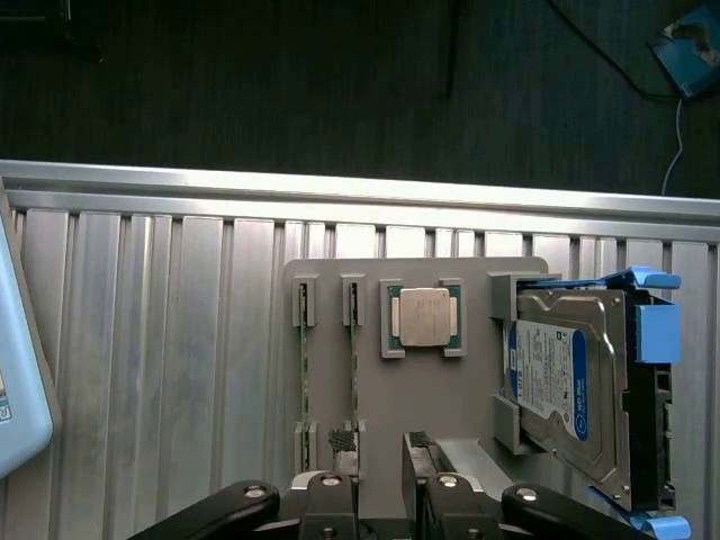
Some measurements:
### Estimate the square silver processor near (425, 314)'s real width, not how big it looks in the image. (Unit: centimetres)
I'd say 4.7cm.

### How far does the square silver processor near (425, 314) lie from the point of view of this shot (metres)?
Maybe 0.330m.

